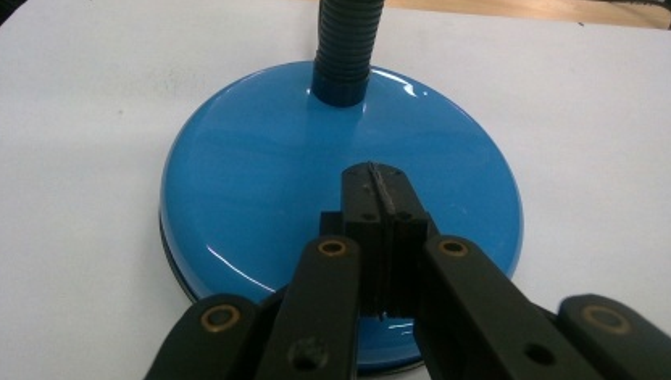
**Going by depth from the camera, is the spot at (445,248) the nearer one relative to the spot at (239,227)? Yes or no?**
yes

**Tell me if the spot at (408,45) is nearer to the camera than 56 centimetres. Yes or no?**
yes

**In three-dimensional space, how far apart are the spot at (445,248) and the spot at (210,194)? Spell it out.**
eight centimetres

**What distance separates the spot at (597,45) from the camera? Spell it out.**
twenty-eight centimetres

